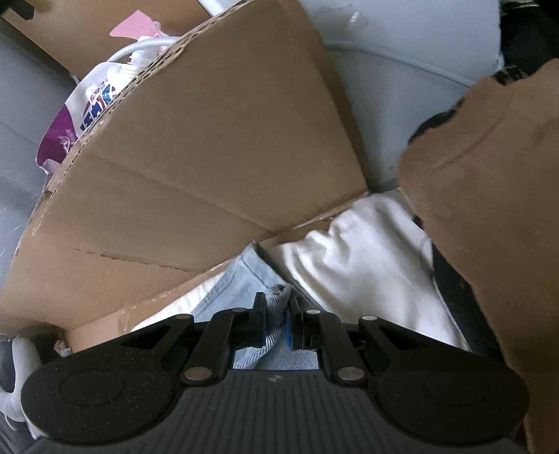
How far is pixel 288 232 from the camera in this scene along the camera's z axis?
0.827ft

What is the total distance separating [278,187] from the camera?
191mm

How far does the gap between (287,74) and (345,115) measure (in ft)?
0.190

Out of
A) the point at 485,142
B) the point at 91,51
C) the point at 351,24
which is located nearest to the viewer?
the point at 485,142

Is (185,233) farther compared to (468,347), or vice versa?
(185,233)

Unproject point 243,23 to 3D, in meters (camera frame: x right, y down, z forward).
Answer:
(-0.013, -0.087, 0.078)

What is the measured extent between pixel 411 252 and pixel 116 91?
0.938 feet

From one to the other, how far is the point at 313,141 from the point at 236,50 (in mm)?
79

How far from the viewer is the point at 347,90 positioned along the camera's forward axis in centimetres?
15.3

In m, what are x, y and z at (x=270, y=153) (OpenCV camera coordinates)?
(-0.003, -0.052, 0.156)

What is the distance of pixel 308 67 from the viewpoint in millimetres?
103

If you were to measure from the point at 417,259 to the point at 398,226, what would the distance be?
32 millimetres

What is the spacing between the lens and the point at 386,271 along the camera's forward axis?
0.189m

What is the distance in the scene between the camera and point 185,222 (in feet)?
0.661

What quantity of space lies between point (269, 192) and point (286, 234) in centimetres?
6.7

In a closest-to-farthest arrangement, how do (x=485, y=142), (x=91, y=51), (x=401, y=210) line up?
(x=485, y=142) < (x=401, y=210) < (x=91, y=51)

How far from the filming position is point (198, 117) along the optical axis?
11.7 cm

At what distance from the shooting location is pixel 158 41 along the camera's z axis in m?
0.139

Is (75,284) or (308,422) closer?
(308,422)

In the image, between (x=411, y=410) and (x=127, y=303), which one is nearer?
(x=411, y=410)

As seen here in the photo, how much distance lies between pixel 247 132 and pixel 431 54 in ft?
0.496

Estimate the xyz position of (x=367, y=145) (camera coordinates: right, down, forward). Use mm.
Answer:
(74, -74, 192)

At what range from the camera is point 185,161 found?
143 millimetres
